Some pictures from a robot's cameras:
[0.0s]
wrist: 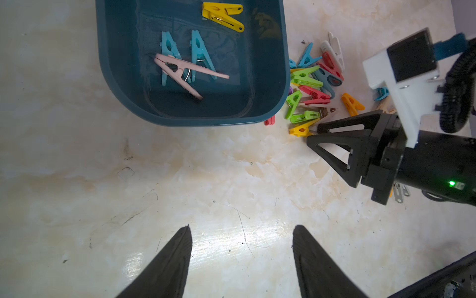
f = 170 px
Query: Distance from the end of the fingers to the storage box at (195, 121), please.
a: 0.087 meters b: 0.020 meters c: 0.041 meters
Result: a: 0.087 meters
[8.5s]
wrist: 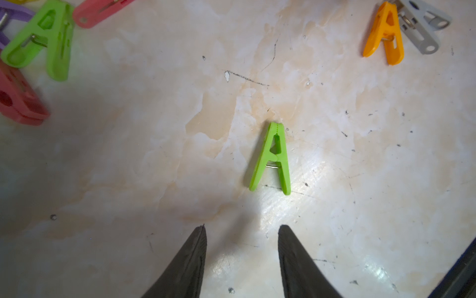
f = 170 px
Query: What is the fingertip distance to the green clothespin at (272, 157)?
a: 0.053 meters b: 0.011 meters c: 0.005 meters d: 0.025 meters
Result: a: 0.053 meters
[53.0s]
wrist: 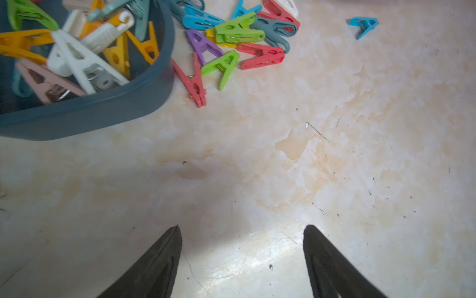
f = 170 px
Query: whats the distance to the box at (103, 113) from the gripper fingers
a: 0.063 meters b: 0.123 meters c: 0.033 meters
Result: b: 0.123 meters
